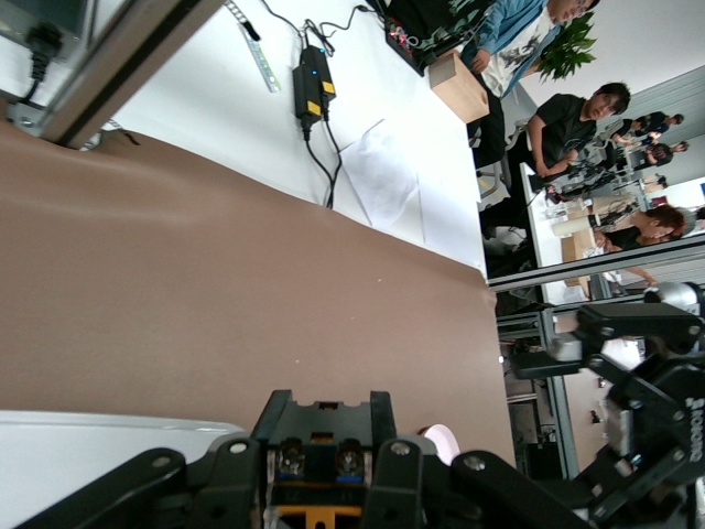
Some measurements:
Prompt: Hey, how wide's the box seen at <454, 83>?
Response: 12 cm wide.

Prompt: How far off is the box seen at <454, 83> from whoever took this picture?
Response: Somewhere near 135 cm.

